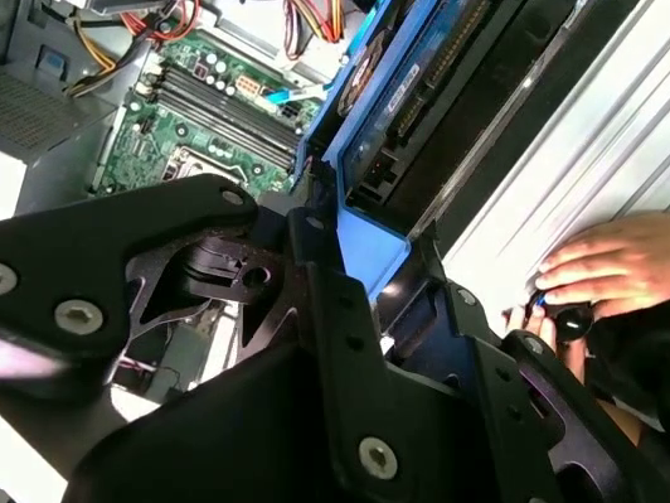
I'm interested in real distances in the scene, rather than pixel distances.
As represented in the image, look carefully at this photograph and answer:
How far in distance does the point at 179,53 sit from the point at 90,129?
0.095 metres

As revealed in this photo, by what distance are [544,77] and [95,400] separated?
27.3cm

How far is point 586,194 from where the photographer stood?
0.486m

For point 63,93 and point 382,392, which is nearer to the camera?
point 382,392

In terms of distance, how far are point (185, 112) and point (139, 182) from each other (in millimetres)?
84

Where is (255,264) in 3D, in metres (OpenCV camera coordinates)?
(-0.017, 0.003, 0.108)

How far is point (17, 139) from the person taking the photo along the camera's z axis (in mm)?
321

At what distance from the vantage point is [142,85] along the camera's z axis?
1.312 feet

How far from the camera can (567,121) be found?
45.2cm

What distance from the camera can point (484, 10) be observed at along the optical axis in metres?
0.122

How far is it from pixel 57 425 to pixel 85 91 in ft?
1.369

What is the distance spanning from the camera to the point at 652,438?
26.44 inches

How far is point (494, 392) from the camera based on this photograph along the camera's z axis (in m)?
0.089

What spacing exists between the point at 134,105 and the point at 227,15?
4.33 inches

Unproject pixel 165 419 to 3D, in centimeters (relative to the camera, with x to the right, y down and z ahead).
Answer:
(-2.2, 2.2, 6.4)

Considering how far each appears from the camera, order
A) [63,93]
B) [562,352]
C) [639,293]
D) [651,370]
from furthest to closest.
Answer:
[651,370]
[562,352]
[639,293]
[63,93]

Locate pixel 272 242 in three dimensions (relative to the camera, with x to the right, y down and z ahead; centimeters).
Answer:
(-1.4, -0.2, 11.2)

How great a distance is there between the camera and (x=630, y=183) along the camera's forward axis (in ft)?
1.577

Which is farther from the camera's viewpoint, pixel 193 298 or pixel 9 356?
pixel 193 298

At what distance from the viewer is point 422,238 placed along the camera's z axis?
0.145m

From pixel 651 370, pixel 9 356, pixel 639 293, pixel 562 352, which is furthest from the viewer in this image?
pixel 651 370

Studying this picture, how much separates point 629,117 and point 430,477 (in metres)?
0.481

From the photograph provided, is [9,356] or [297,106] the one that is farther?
[297,106]
